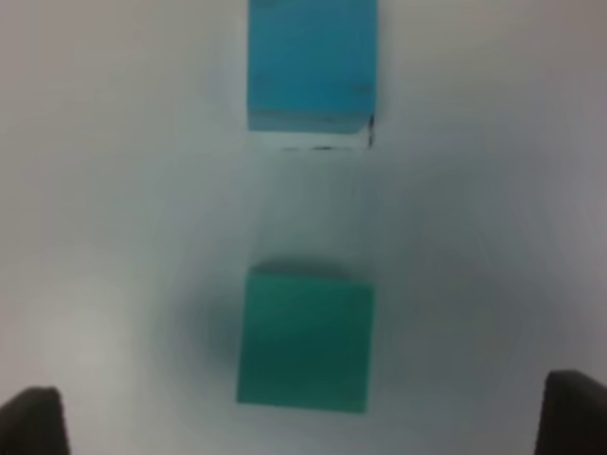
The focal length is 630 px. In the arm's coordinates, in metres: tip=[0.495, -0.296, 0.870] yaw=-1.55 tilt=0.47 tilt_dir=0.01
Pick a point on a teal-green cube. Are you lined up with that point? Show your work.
Teal-green cube: pixel (305, 342)
Where the gripper would land: (274, 364)
Offset right in the picture ≈ 0.009 m
Offset up in the picture ≈ 0.008 m
Picture right, in the arm's axes = (cos(yaw), sin(yaw)) = (cos(-1.55), sin(-1.55)) = (0.021, -1.000)
Picture up, in the arm's axes = (-sin(yaw), cos(yaw)) = (1.000, 0.021)
Move = offset right × picture right + offset up × picture up = 0.009 × (0.021, -1.000) + 0.008 × (1.000, 0.021) = (0.008, -0.009) m
New position = tip + move = (0.495, -0.296) + (0.008, -0.009) = (0.503, -0.305) m
Distance to move = √(0.008² + (-0.009)²) = 0.012 m
Lined up (within 0.02 m)? 0.012 < 0.02, so yes
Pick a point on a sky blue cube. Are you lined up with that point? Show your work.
Sky blue cube: pixel (312, 62)
Where the gripper would land: (274, 364)
Offset right in the picture ≈ 0.011 m
Offset up in the picture ≈ 0.093 m
Picture right, in the arm's axes = (cos(yaw), sin(yaw)) = (cos(-1.55), sin(-1.55)) = (0.021, -1.000)
Picture up, in the arm's axes = (-sin(yaw), cos(yaw)) = (1.000, 0.021)
Move = offset right × picture right + offset up × picture up = 0.011 × (0.021, -1.000) + 0.093 × (1.000, 0.021) = (0.093, -0.009) m
New position = tip + move = (0.495, -0.296) + (0.093, -0.009) = (0.588, -0.305) m
Distance to move = √(0.093² + (-0.009)²) = 0.093 m
Lined up (within 0.02 m)? 0.093 ≥ 0.02, so no
